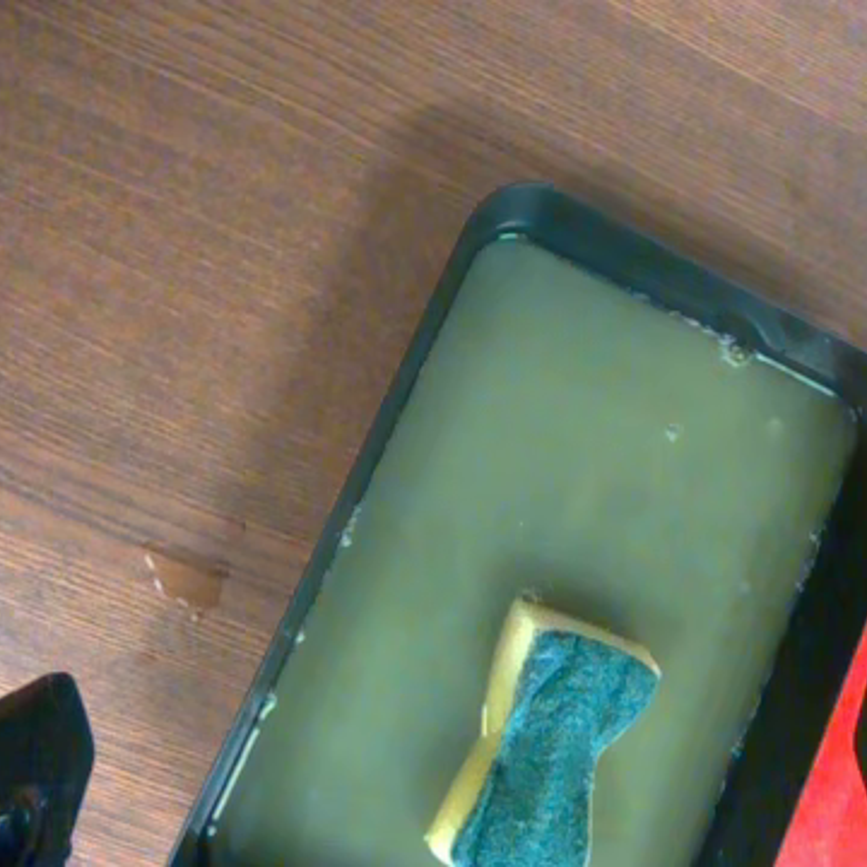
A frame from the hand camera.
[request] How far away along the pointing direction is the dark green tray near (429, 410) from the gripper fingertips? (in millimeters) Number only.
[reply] 199
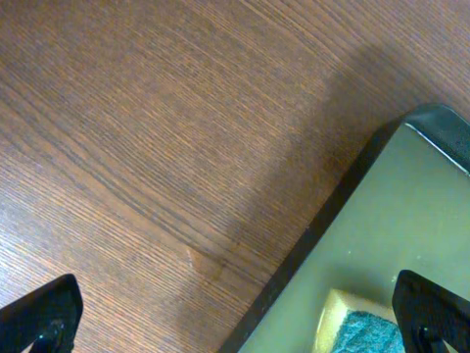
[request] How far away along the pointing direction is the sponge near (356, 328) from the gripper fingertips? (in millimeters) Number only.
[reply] 75
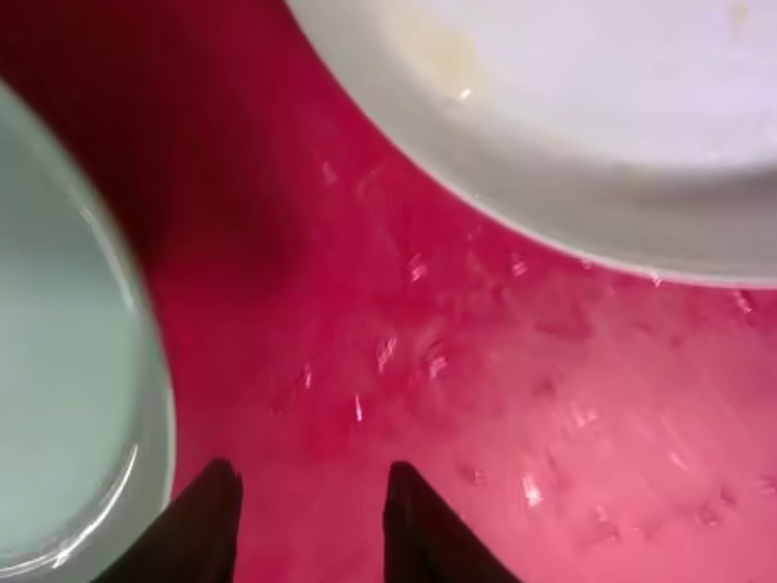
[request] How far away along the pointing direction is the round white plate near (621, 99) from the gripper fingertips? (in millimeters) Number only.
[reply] 40
